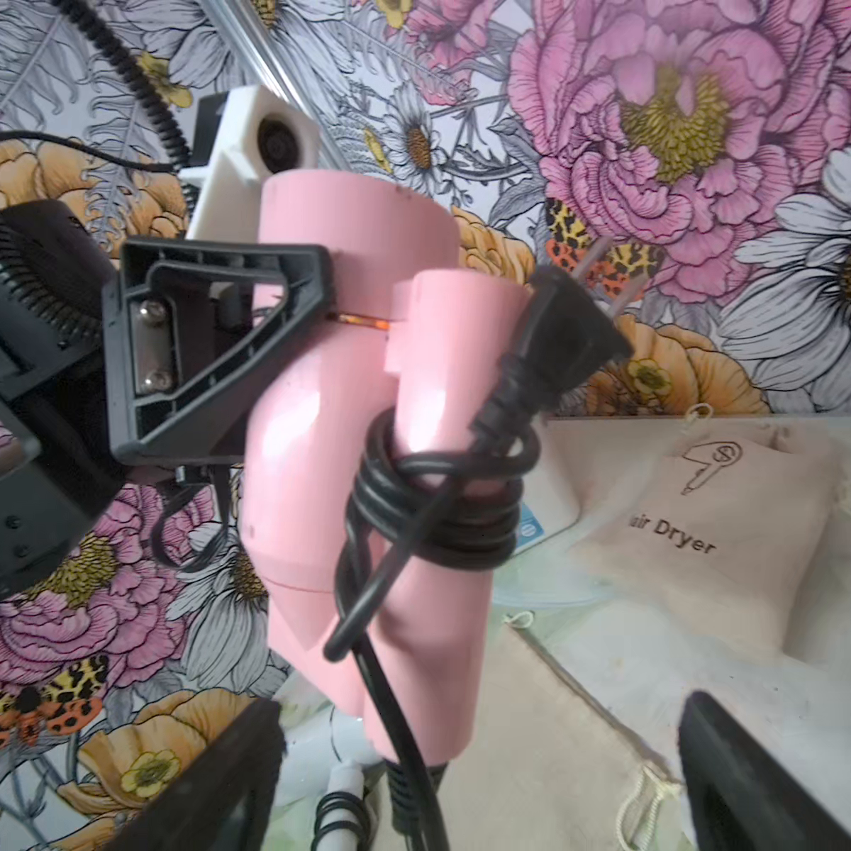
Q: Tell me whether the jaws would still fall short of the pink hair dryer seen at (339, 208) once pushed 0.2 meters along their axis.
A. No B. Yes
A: A
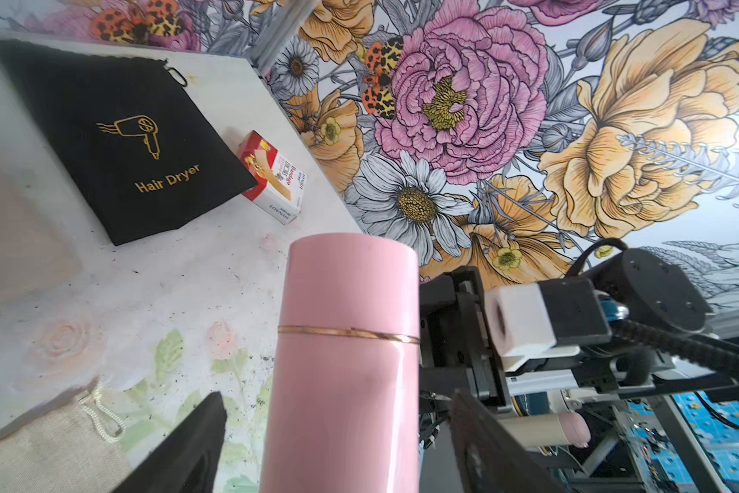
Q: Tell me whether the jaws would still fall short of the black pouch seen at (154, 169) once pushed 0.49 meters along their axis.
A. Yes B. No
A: B
